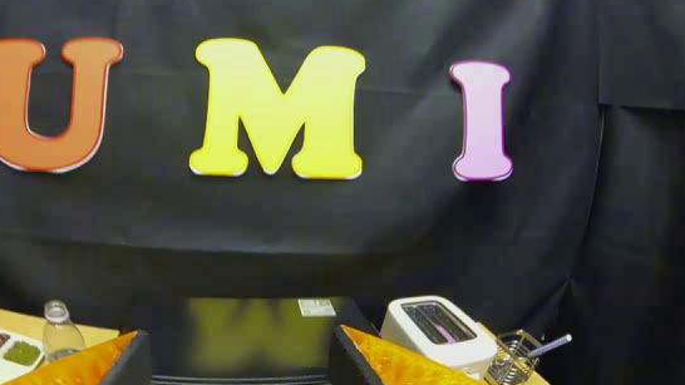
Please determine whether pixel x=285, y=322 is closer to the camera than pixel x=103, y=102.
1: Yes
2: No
1
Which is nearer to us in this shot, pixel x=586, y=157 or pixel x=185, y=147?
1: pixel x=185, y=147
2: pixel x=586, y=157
1
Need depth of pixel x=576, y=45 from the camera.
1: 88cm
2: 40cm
1
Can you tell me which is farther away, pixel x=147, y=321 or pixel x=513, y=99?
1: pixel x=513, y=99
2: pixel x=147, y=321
1
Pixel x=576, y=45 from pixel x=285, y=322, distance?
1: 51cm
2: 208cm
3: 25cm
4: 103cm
4
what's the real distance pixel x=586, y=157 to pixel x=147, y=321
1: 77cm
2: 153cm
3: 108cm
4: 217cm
3
